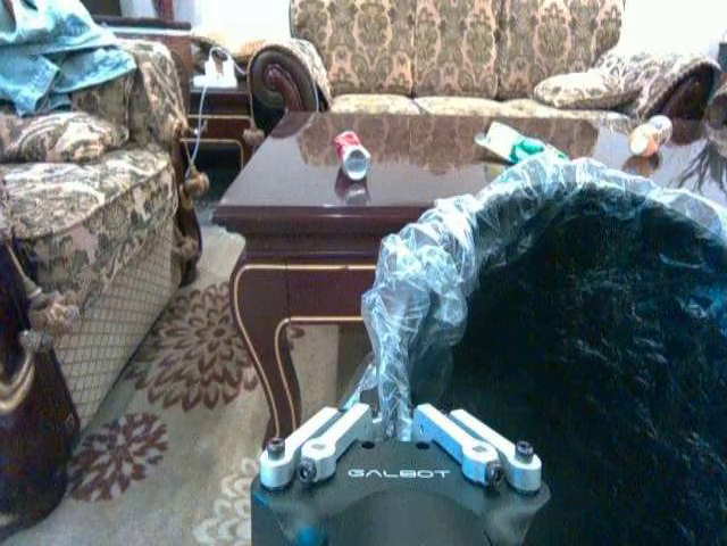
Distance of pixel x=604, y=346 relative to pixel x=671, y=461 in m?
0.061 m

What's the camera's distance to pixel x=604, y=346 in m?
0.245 m

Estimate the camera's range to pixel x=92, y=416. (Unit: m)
0.957 m

